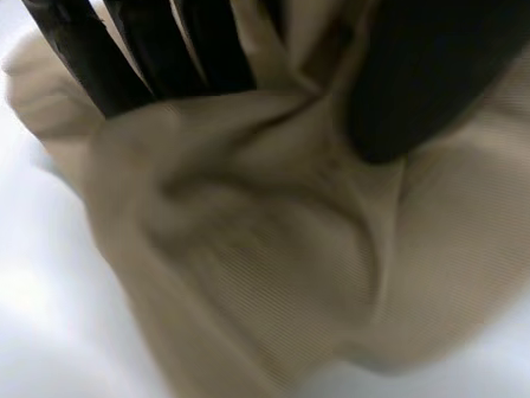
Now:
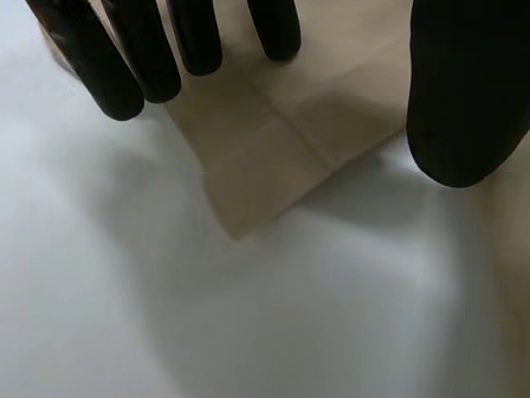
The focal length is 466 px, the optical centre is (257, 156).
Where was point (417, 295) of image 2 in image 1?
out of view
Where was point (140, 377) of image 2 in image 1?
out of view
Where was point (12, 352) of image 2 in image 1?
out of view
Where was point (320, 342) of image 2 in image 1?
out of view
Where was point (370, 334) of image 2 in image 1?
out of view
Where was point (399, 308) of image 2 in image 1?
out of view
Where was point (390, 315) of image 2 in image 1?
out of view
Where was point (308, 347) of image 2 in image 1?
out of view
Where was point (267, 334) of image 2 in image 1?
out of view
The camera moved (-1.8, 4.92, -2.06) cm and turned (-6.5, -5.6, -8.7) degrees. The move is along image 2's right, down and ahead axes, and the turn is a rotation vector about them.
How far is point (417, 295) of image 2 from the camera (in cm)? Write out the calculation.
In image 1: out of view, so can't triangulate
Depth by eye ≈ 11.6 cm
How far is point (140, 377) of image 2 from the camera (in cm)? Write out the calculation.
In image 1: out of view, so can't triangulate
Depth by eye ≈ 12.3 cm
